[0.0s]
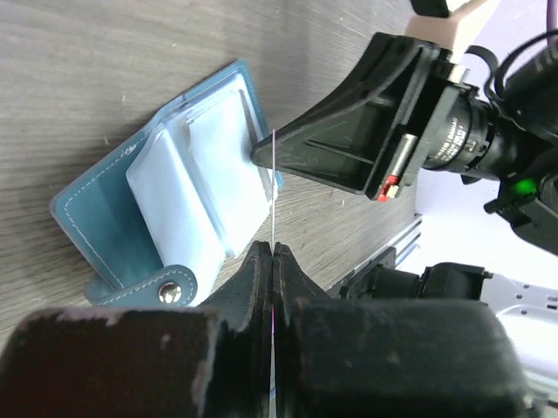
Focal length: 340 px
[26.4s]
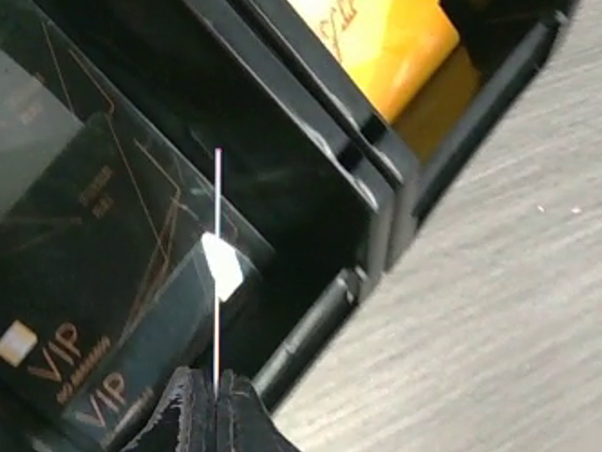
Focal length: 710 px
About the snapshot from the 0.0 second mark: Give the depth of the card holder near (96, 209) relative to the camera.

6.0 inches

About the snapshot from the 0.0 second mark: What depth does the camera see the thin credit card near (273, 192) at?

10.4 inches

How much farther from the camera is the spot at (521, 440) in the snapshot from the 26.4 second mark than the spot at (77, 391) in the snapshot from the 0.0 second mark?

11.6 inches

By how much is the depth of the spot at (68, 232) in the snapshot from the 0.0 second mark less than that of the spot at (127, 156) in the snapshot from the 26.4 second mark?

3.7 inches

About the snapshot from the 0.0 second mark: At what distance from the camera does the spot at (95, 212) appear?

6.0 inches

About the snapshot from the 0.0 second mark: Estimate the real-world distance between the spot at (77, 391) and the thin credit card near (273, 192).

9.3 inches

